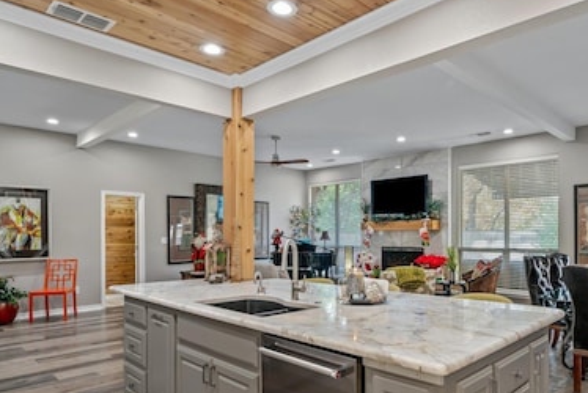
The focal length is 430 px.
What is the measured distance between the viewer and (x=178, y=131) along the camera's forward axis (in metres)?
7.19

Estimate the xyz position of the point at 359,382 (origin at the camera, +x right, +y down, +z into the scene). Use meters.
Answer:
(0.25, 0.71, 1.55)

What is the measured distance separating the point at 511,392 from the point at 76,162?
25.1 ft

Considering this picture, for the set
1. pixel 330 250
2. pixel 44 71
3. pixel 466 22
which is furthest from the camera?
pixel 330 250

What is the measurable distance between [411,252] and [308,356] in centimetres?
735

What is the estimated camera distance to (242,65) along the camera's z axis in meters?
4.04

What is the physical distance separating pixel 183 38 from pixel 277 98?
908 mm

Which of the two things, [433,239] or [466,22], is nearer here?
[466,22]

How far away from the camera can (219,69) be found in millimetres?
4186

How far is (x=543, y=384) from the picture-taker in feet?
6.21

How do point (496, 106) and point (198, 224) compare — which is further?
point (198, 224)

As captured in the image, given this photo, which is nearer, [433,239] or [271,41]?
[271,41]

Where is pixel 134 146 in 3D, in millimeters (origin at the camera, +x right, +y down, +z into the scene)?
(-2857, -852, 8324)

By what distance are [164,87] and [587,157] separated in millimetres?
6103

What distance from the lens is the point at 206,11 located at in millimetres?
3124

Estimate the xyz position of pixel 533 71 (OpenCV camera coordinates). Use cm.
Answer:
(247, -127, 428)

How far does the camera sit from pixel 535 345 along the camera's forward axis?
1.85 meters

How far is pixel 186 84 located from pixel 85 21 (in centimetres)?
97

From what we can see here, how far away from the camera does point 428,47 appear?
9.21ft

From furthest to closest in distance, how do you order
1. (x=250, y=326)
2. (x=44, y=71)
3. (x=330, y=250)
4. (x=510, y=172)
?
(x=330, y=250), (x=510, y=172), (x=44, y=71), (x=250, y=326)

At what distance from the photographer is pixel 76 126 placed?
714 centimetres

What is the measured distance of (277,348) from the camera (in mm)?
1921

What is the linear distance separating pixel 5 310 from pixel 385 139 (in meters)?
6.39
